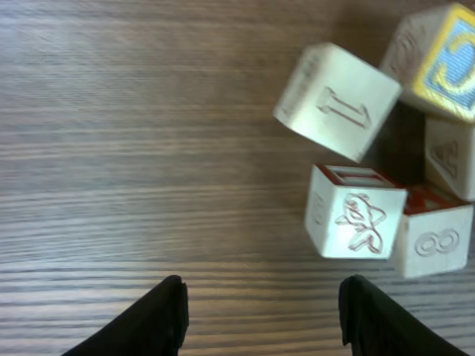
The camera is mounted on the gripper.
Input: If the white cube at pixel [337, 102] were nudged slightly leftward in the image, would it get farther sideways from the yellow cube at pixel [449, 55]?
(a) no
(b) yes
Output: (b) yes
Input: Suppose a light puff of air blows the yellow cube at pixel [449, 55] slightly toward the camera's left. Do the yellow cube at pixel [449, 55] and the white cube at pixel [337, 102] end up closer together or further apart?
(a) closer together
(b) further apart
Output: (a) closer together
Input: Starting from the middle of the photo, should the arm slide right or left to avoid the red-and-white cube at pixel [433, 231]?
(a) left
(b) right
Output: (a) left
